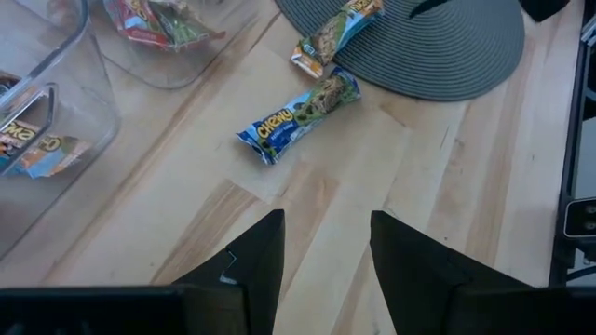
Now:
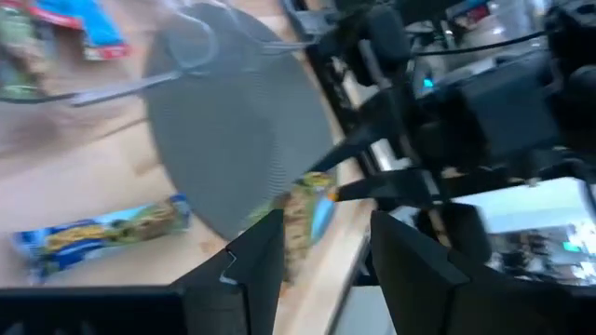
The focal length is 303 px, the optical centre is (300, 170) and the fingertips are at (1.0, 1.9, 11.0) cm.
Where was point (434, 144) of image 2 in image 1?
out of view
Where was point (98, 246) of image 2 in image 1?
[295, 126]
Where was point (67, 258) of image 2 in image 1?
[278, 141]
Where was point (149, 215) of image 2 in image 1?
[321, 90]
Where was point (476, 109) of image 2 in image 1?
out of view
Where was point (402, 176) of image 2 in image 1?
out of view
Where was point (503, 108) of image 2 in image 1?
out of view
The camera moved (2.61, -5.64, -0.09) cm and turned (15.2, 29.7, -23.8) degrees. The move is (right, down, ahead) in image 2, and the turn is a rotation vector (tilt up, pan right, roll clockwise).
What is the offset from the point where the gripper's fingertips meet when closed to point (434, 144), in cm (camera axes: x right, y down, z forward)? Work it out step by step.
In image 1: out of view, so can't triangulate
Estimated depth ~ 21.0 cm
Right of the camera = (x - centre x) * depth / focal length = (434 - 300) * 21.0 / 303 = 9.3 cm
Down from the camera = (y - centre y) * depth / focal length = (144 - 170) * 21.0 / 303 = -1.8 cm
From the fingertips = (right, down, depth) - fingertips = (9.3, -1.8, 21.0) - (1.0, 1.9, 11.0) = (8.3, -3.7, 10.0) cm
Would the fingertips close on that exact spot? no
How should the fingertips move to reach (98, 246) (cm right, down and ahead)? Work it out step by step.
In image 1: (295, 126)
Lens distortion: small
Without the rotation = (295, 126) rotated by (-15.2, -29.7, 23.8) degrees = (130, 172)
Disparity in y = 172 - 246 = -74 px
Pixels from centre = 172 - 170 = 2 px
Depth = (focal length * move down - pixels from centre * move ahead) / disparity = (303 * (-5.64) - 2 * (-0.09)) / (-74) = (-1708.92 - (-0.18)) / (-74) = -1708.74 / (-74) = 23.1 cm
Right of the camera ~ -15.7 cm
Down from the camera ~ 5.9 cm
From the fingertips = (right, down, depth) - fingertips = (-15.7, 5.9, 23.1) - (1.0, 1.9, 11.0) = (-16.7, 4.0, 12.1) cm
Would the fingertips close on that exact spot? no
